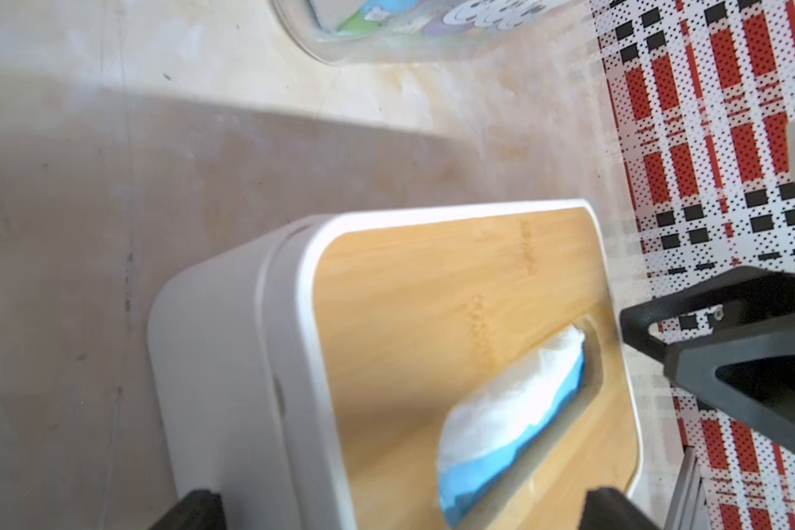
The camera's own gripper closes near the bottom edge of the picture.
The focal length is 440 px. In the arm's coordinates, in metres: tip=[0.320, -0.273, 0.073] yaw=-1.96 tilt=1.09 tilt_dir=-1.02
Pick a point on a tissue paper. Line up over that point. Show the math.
Tissue paper: pixel (510, 410)
Going straight down, the gripper lands at: (400, 515)
Offset right in the image ≈ 0.045 m
Offset up in the image ≈ 0.022 m
Image right, in the arm's axes = (cos(yaw), sin(yaw)) = (cos(-1.96), sin(-1.96)) = (-0.379, -0.925)
Image up, in the arm's axes = (-sin(yaw), cos(yaw)) = (0.925, -0.379)
Move = offset right * image right + offset up * image up = 0.045 * (-0.379, -0.925) + 0.022 * (0.925, -0.379) = (0.003, -0.050) m
Target = tip + move = (0.320, -0.273) + (0.003, -0.050) = (0.323, -0.323) m
Distance to move = sqrt(0.003^2 + (-0.050)^2) = 0.050 m
Already lined up (within 0.02 m)? 0.050 >= 0.02, so no
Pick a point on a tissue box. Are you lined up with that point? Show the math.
Tissue box: pixel (416, 300)
Going straight down, the gripper lands at: (400, 515)
Offset right in the image ≈ -0.003 m
Offset up in the image ≈ 0.044 m
Image right, in the arm's axes = (cos(yaw), sin(yaw)) = (cos(-1.96), sin(-1.96)) = (-0.379, -0.925)
Image up, in the arm's axes = (-sin(yaw), cos(yaw)) = (0.925, -0.379)
Move = offset right * image right + offset up * image up = -0.003 * (-0.379, -0.925) + 0.044 * (0.925, -0.379) = (0.042, -0.014) m
Target = tip + move = (0.320, -0.273) + (0.042, -0.014) = (0.362, -0.287) m
Distance to move = sqrt(0.042^2 + (-0.014)^2) = 0.044 m
Lined up (within 0.02 m)? 0.044 >= 0.02, so no
